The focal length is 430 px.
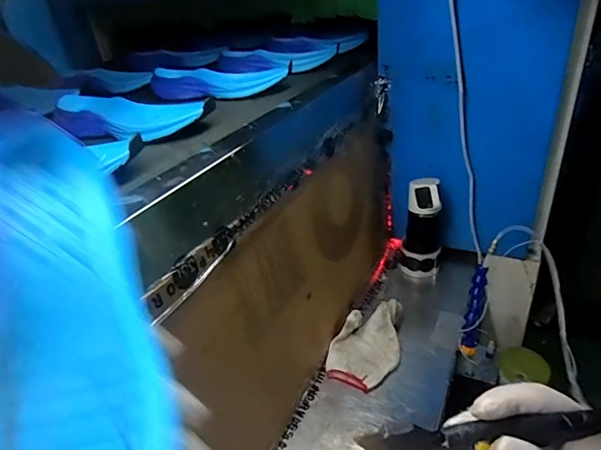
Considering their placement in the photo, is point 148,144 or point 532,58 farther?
point 532,58

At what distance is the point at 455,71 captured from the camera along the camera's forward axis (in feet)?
2.414

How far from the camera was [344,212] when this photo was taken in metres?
0.733

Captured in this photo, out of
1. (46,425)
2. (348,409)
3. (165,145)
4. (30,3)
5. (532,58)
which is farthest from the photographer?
(30,3)

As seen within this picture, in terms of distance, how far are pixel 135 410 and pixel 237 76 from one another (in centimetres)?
58.7

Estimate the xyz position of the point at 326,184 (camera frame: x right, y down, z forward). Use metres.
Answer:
(0.040, -0.063, 0.665)

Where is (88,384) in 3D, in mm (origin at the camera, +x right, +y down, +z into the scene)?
(-101, 76, 202)

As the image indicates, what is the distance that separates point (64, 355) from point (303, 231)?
0.432 m

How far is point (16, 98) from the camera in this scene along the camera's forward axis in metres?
0.694

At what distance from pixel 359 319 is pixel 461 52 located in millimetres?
488

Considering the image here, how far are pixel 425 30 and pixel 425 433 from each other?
676mm

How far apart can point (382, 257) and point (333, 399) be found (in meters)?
0.369

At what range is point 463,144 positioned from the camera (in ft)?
2.673

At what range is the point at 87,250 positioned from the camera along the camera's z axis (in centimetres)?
24.2

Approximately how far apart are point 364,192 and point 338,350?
0.290m

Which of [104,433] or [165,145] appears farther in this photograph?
[165,145]

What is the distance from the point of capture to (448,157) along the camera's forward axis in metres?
0.834

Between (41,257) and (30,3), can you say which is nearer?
(41,257)

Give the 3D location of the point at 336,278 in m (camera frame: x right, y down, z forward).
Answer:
(0.061, 0.092, 0.728)

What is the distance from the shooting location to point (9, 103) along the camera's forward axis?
693 millimetres

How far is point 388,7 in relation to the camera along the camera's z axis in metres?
0.728

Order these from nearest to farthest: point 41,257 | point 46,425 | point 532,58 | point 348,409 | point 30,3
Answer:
point 46,425 < point 41,257 < point 348,409 < point 532,58 < point 30,3

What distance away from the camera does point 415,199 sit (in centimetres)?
80.4
